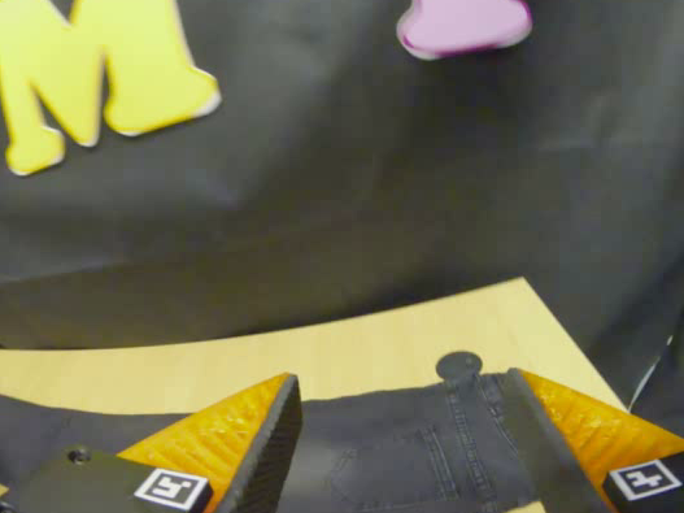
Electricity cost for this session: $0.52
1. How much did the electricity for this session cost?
$0.52
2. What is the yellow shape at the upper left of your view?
A letter M
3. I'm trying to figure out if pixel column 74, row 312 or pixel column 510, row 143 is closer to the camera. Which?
pixel column 510, row 143
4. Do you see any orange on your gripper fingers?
Yes, both gripper fingers have orange parts.
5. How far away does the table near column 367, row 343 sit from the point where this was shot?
0.542 m
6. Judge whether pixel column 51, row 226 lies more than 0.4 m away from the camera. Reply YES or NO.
YES
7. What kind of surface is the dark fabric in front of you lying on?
It is lying on a light wood-coloured table.
